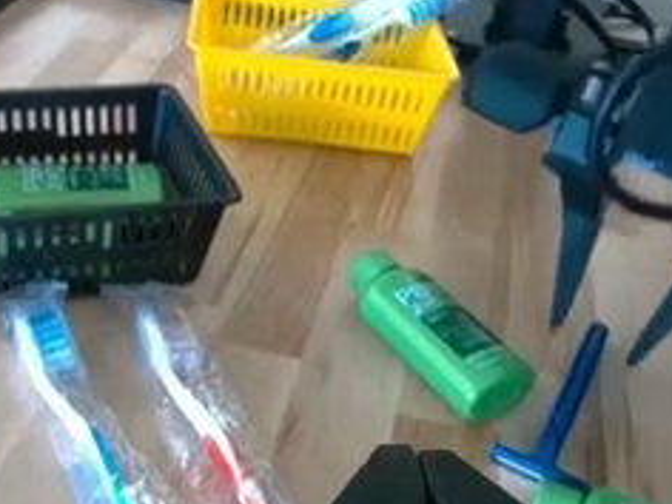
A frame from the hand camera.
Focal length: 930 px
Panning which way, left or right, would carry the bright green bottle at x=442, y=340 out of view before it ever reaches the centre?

left

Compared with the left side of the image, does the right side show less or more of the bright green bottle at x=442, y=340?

more

